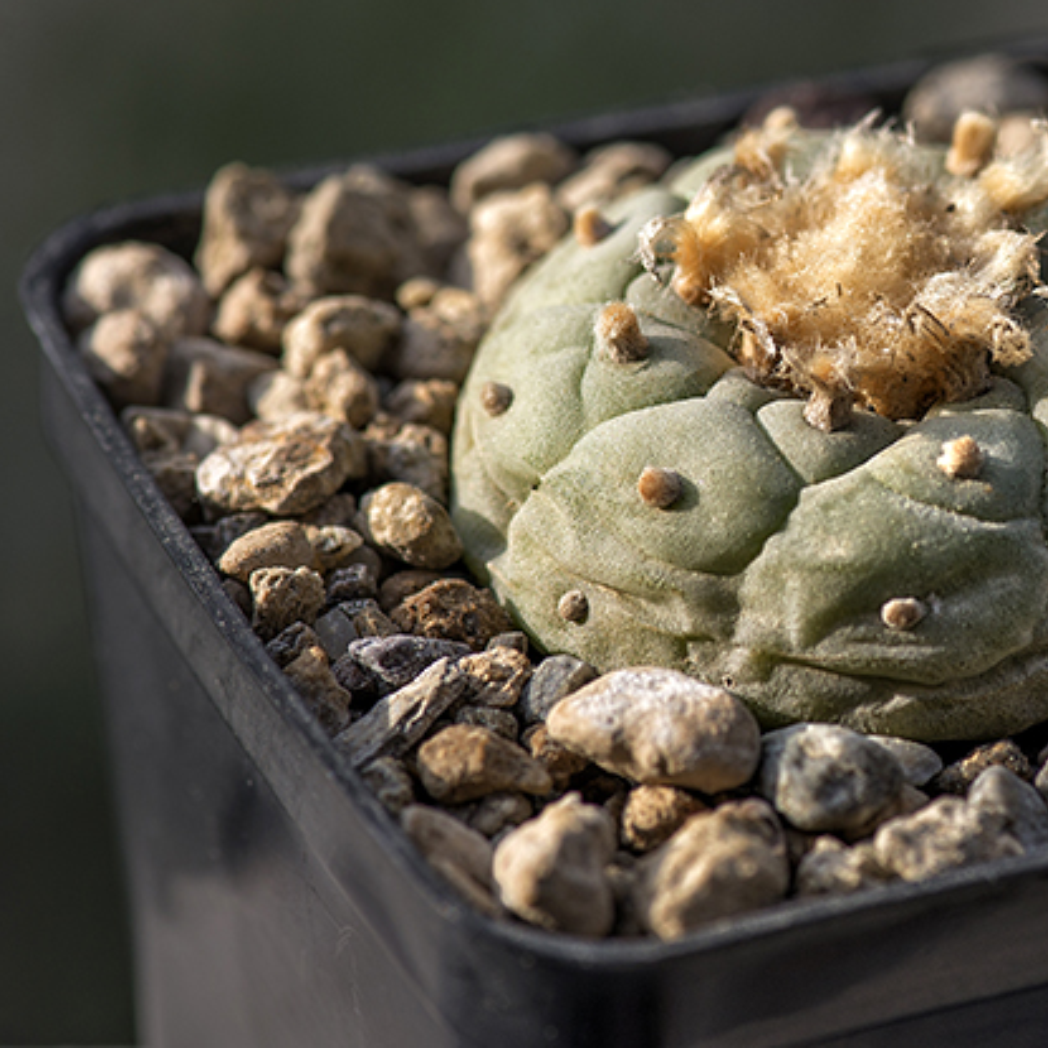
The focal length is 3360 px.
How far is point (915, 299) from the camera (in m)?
0.15
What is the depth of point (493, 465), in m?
0.15
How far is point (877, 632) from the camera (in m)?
0.14
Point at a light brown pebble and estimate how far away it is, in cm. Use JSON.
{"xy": [660, 728], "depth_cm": 14.1}
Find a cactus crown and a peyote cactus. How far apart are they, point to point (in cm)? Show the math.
Cactus crown: pixel (867, 258), depth ≈ 15.2 cm
Peyote cactus: pixel (862, 433), depth ≈ 14.7 cm
Difference in the image plane ≈ 0.8 cm
Depth difference = 15.2 − 14.7 = 0.5 cm
Total distance = √(difference in the image plane² + depth difference²) = √(0.8² + 0.5²) = 0.9 cm
